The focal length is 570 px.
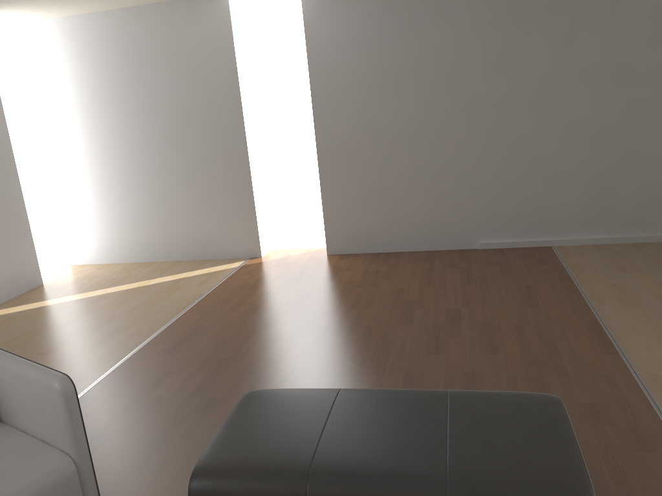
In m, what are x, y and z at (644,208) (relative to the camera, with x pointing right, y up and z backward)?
(2.80, 0.36, -5.13)

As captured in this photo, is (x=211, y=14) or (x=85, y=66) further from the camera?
(x=85, y=66)

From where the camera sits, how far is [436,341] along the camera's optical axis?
3.54 meters

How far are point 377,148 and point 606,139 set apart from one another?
2.02 meters

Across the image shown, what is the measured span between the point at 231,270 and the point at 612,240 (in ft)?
11.8

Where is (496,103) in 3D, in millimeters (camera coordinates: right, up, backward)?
(1490, 1304, -5152)

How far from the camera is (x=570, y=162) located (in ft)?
16.9

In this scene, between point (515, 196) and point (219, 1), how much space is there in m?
3.33

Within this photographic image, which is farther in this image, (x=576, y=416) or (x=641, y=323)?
(x=641, y=323)

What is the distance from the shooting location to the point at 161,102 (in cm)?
579

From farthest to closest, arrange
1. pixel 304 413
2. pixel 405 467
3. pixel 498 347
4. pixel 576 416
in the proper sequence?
pixel 498 347
pixel 576 416
pixel 304 413
pixel 405 467

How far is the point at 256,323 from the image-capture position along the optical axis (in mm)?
4137

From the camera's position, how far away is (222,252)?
6080 millimetres

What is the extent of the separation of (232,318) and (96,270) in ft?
8.43

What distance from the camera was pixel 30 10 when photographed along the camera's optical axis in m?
5.31

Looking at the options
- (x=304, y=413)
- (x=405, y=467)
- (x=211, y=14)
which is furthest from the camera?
(x=211, y=14)

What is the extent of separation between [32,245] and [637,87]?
228 inches

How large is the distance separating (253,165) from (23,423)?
400 cm

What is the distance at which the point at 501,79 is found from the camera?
5.09 meters

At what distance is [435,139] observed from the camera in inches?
210

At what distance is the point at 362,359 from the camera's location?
3.39 m

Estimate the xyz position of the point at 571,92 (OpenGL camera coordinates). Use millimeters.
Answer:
(2097, 1357, -5005)

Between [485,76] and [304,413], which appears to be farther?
[485,76]
